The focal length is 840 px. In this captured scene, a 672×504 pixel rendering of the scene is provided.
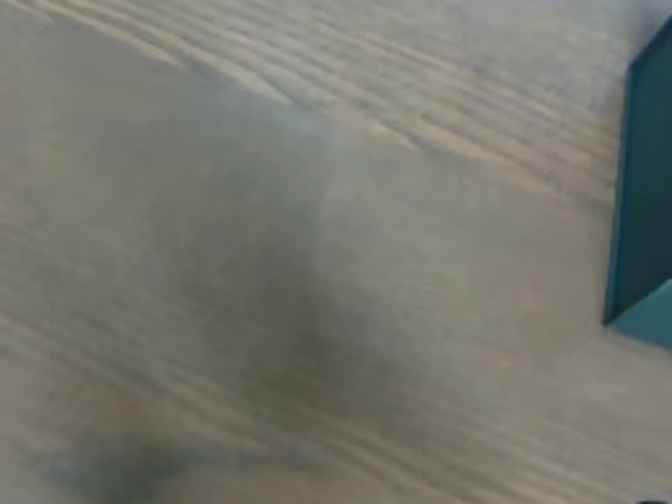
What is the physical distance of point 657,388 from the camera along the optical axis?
42.2cm

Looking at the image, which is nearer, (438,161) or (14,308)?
(14,308)

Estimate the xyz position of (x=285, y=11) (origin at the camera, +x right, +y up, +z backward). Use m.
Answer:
(-0.030, 0.137, -0.477)

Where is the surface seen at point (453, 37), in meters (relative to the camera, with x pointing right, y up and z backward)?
(0.066, 0.125, -0.500)

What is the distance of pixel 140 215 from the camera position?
39.2 centimetres

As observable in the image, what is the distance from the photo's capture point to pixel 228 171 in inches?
16.39

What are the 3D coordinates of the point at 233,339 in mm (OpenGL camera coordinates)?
(-47, -39, -376)

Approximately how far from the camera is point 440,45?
19.49 inches

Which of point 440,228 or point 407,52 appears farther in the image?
point 407,52

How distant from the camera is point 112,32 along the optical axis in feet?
1.440

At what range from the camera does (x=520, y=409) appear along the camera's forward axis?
1.307 ft

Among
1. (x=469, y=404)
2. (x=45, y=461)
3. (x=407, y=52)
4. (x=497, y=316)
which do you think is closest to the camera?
(x=45, y=461)

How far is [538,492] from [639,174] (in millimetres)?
176

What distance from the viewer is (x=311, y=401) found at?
1.223 feet

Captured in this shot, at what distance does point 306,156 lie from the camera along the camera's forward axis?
433mm

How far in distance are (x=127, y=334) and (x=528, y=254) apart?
0.675ft

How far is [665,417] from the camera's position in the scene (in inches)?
16.41

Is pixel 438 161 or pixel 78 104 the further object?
pixel 438 161

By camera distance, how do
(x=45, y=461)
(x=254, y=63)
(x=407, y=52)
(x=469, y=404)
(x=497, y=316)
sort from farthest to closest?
(x=407, y=52)
(x=254, y=63)
(x=497, y=316)
(x=469, y=404)
(x=45, y=461)

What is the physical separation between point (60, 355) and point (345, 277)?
138 mm

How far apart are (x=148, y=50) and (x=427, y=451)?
248 millimetres

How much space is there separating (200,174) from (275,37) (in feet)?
0.337

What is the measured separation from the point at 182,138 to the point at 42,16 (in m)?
0.105
